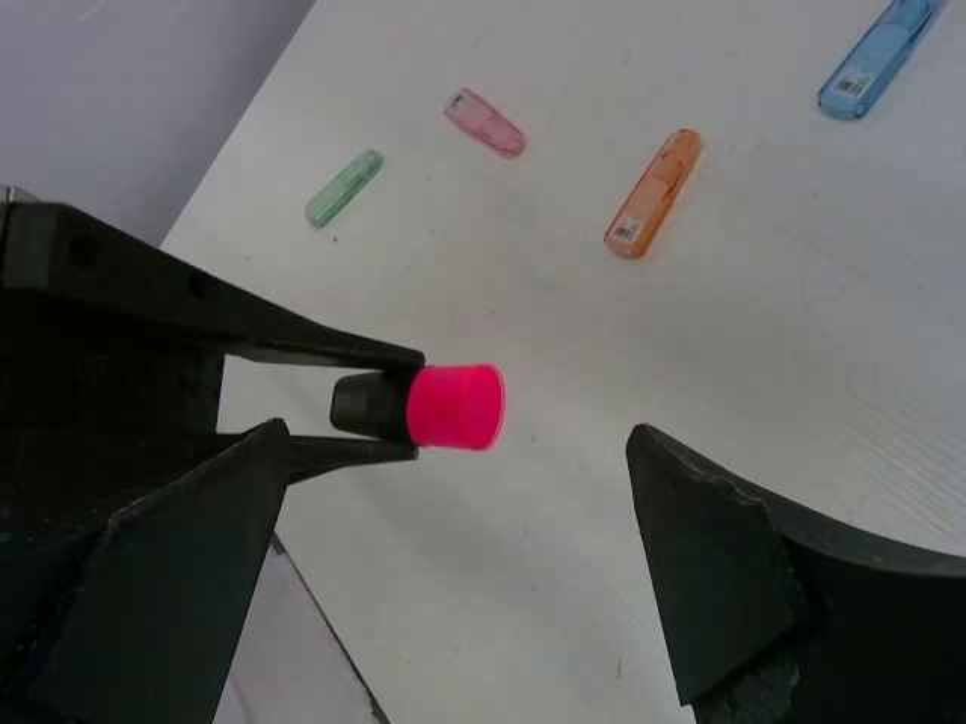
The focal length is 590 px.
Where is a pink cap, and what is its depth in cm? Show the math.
Location: (458, 403)
Opposite edges: (455, 367), (455, 447)
Size in pixels = 447 - 367 = 80 px
Physical size ≈ 2.5 cm
Depth = focal length · physical size / size in pixels = 590 · 2.5 / 80 = 18.4 cm
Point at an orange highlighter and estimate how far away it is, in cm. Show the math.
Location: (636, 225)
Opposite edges: (619, 254), (689, 129)
Size in pixels = √((689 - 619)² + (254 - 129)²) = 143 px
Physical size ≈ 8.7 cm
Depth = focal length · physical size / size in pixels = 590 · 8.7 / 143 = 35.9 cm
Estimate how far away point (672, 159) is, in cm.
35.8
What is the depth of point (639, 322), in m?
0.356
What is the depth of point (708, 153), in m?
0.358
